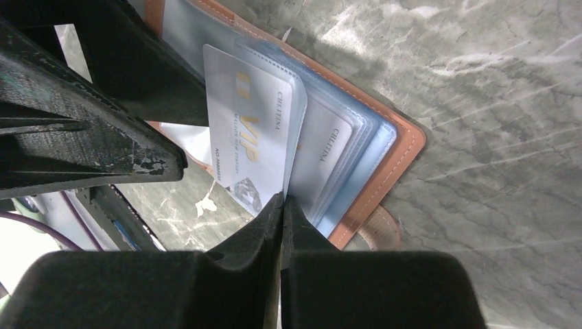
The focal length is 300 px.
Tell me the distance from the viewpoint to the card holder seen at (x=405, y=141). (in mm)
Roughly 116 millimeters
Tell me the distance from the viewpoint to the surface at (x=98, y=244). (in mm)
Roughly 459 millimeters
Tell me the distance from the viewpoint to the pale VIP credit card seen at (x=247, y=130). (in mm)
Roughly 144 millimeters
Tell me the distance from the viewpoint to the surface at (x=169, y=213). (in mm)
Roughly 275 millimeters
